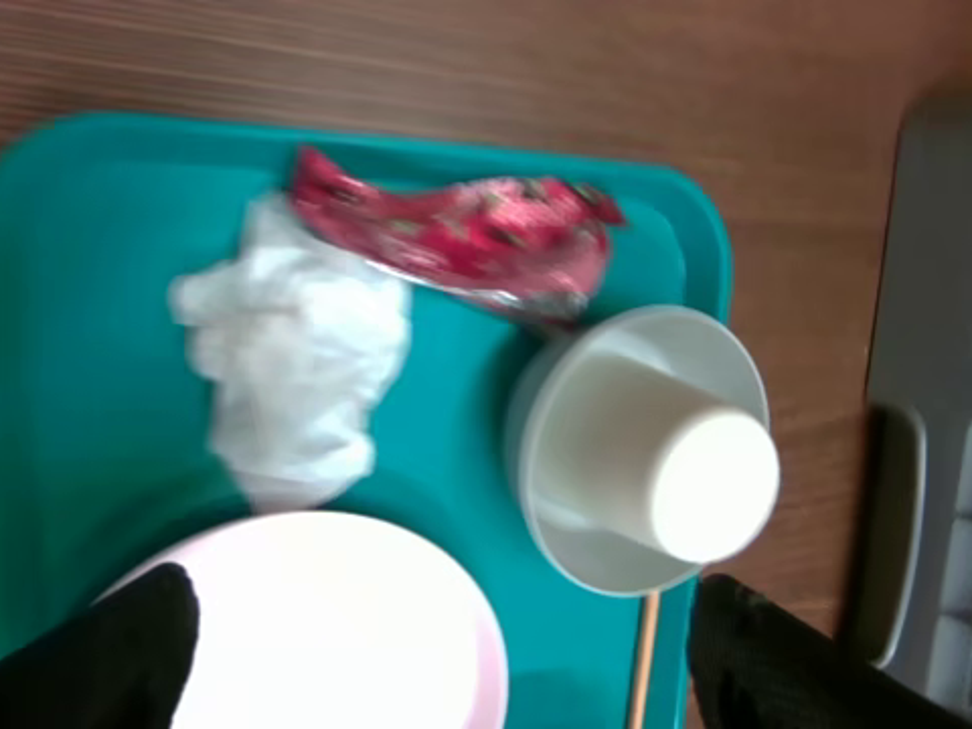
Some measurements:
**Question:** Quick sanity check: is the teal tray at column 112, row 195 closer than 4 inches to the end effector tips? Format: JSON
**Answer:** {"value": false}

